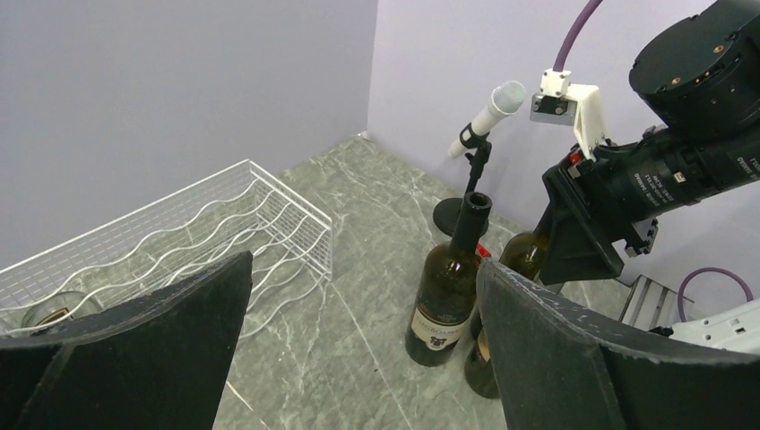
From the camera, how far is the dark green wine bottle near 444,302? About 0.457 m from the camera.
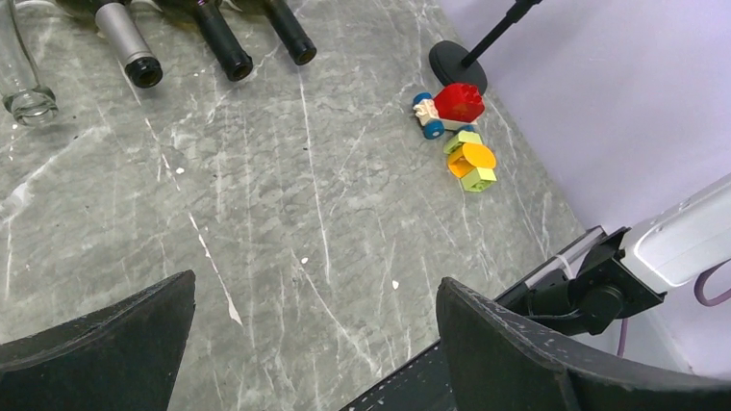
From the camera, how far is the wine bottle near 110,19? About 0.348 m from the camera.
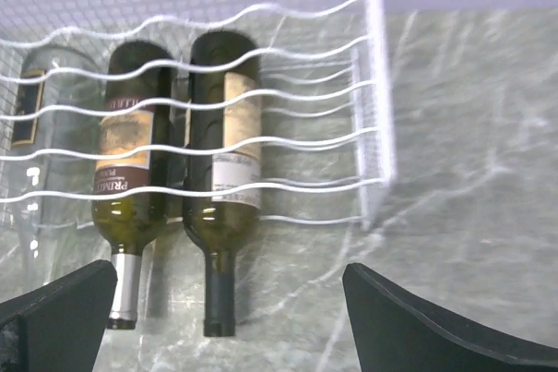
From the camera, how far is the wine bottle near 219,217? About 0.357 m from the camera.
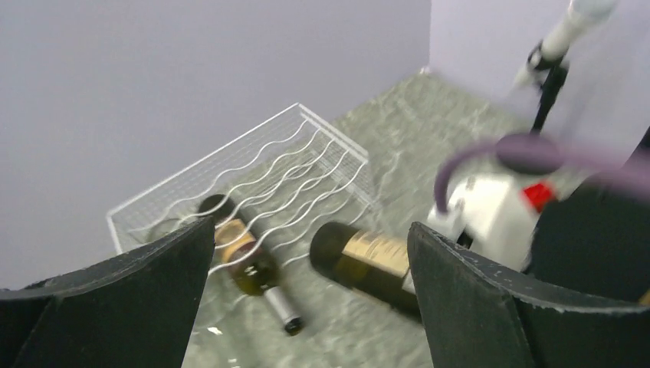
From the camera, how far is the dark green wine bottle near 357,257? About 0.361 m from the camera.
